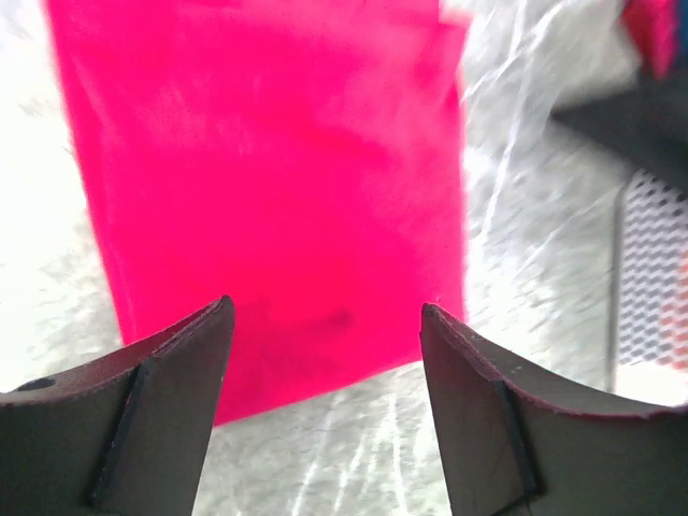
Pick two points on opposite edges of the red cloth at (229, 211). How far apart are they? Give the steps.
Physical size ≈ 22.3 cm
Opposite edges: (90, 211), (463, 211)
Apparent size = 463 − 90 = 373 px
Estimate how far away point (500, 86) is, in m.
0.326
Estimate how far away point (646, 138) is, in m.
0.164
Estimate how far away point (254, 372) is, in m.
0.223
